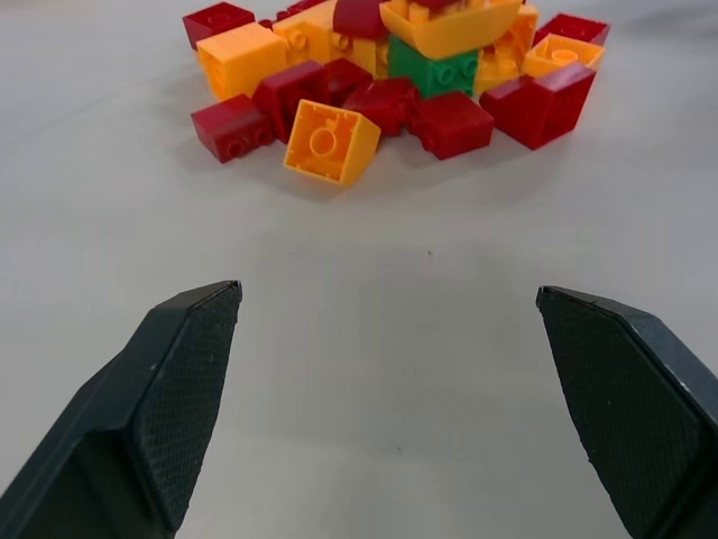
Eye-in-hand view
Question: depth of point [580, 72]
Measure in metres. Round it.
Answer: 0.21 metres

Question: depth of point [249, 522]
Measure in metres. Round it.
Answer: 0.12 metres

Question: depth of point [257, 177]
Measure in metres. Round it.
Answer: 0.22 metres

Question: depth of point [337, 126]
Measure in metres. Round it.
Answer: 0.20 metres

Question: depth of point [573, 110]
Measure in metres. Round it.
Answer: 0.21 metres

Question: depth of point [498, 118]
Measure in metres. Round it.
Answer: 0.22 metres

